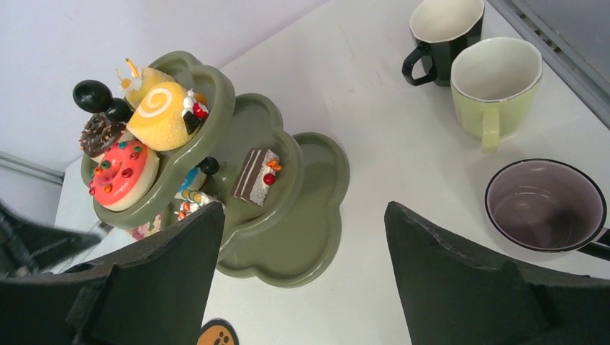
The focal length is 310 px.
**Question:** What's the range from the camera to the spot at (528, 140), in mm?
**Answer:** 380

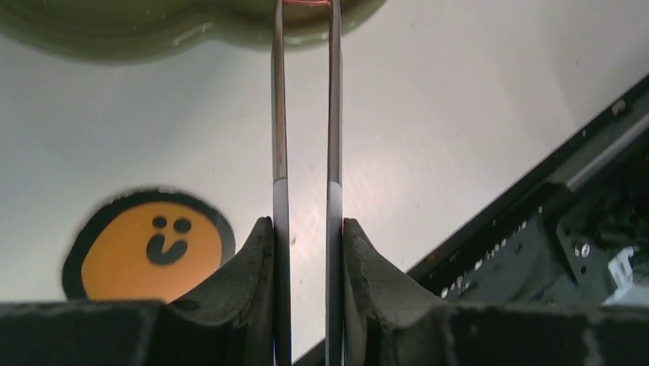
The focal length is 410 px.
**Question:** What's the range from the camera to the spot at (405, 194), in mm?
**Answer:** 274

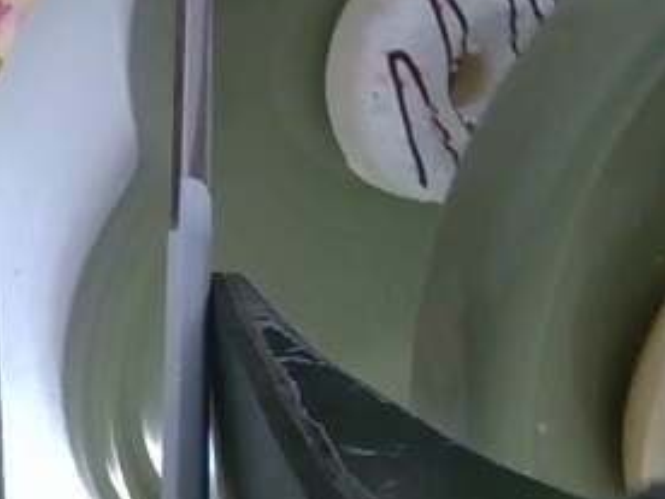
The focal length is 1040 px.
**Question:** What's the range from the camera to the spot at (526, 372), in mm?
**Answer:** 154

